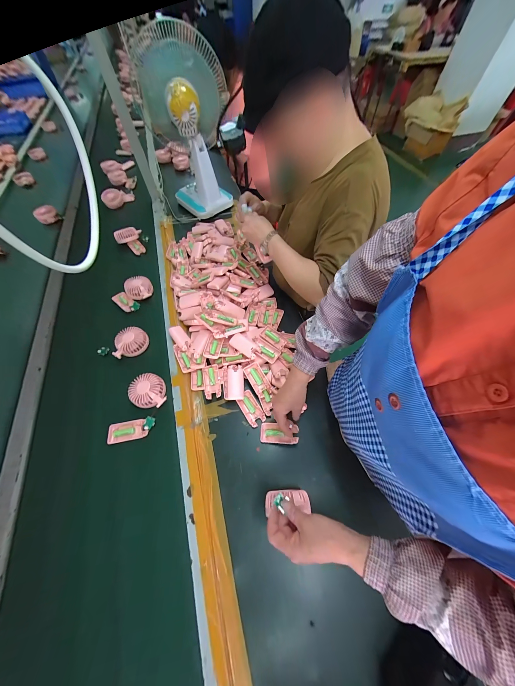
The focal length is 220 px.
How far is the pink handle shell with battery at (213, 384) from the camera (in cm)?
62.2
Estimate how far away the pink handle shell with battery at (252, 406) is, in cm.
59.6
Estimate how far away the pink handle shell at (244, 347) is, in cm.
63.1
